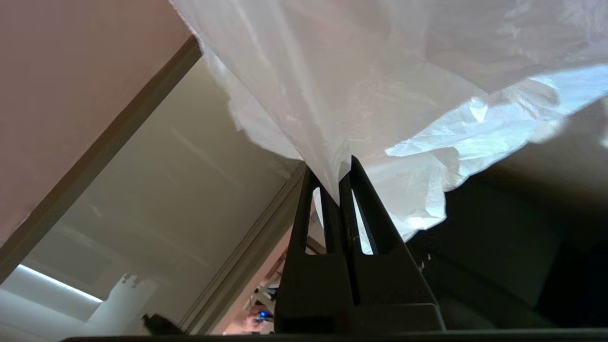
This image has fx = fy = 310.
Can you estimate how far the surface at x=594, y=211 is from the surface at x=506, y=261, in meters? 0.129 meters
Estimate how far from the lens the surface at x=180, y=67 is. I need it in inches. 13.3 inches
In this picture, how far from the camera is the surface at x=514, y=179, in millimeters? 395 millimeters
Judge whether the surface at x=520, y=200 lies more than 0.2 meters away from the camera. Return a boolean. True
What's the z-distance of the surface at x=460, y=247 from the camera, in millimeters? 352 millimeters
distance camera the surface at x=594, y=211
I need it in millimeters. 355 millimeters
